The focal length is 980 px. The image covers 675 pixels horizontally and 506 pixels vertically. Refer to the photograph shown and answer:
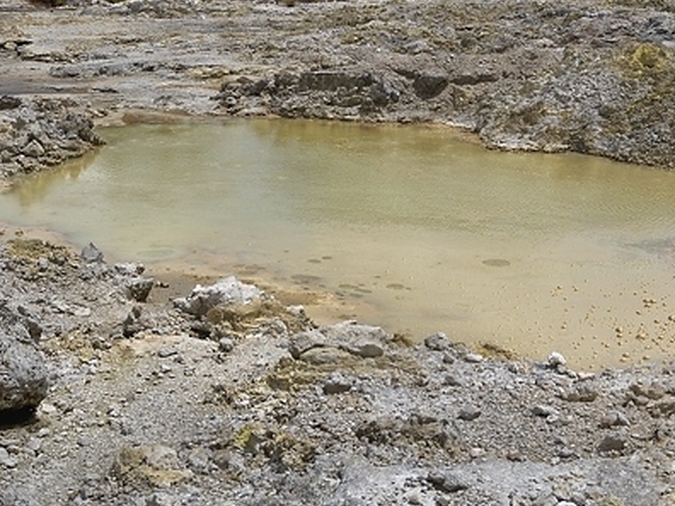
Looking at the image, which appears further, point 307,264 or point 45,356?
point 307,264

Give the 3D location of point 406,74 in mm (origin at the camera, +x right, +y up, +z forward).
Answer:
(1922, 4998, 26986)

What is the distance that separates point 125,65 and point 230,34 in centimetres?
521

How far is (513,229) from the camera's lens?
51.0 ft

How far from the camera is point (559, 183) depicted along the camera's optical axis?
1880cm

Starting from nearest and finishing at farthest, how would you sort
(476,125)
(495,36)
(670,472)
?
(670,472) < (476,125) < (495,36)

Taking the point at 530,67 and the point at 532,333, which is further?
the point at 530,67

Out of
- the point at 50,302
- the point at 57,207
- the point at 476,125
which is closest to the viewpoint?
the point at 50,302

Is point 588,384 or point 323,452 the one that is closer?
point 323,452

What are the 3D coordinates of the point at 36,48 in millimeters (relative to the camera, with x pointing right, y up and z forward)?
(-11185, 7610, 35848)

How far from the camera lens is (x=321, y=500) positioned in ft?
21.9

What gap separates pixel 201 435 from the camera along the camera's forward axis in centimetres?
792

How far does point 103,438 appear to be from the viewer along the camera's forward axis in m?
7.85

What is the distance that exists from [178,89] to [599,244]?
56.4 feet

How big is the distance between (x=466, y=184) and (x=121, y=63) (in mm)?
17187

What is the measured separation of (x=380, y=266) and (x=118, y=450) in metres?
6.57

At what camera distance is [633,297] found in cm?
1246

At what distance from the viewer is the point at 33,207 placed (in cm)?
1677

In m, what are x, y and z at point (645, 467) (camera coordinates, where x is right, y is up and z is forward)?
(2.16, -1.50, 6.99)

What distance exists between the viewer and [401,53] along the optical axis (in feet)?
98.7

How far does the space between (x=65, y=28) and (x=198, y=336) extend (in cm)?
3196

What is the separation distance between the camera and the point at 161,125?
2484 centimetres

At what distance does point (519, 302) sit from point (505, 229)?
3454 millimetres
